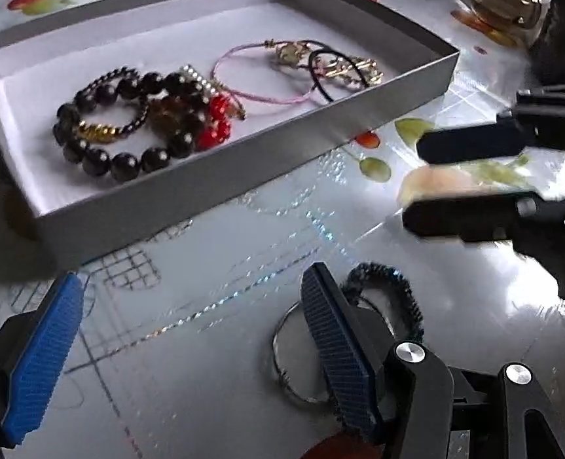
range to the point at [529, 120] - 16.2 centimetres
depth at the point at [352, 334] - 9.1 centimetres
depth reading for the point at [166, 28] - 29.0 centimetres
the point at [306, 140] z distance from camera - 19.5 centimetres
